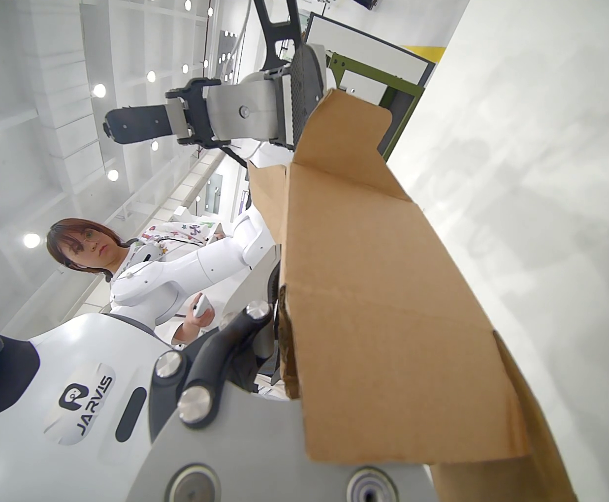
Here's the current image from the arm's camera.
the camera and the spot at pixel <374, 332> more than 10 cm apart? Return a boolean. false
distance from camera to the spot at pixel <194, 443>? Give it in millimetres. about 50 mm
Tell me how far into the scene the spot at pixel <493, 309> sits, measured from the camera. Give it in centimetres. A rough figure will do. about 26 cm
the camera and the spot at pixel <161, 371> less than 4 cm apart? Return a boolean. false
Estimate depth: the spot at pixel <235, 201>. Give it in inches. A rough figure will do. about 240 in
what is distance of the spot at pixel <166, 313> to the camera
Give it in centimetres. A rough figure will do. about 49 cm
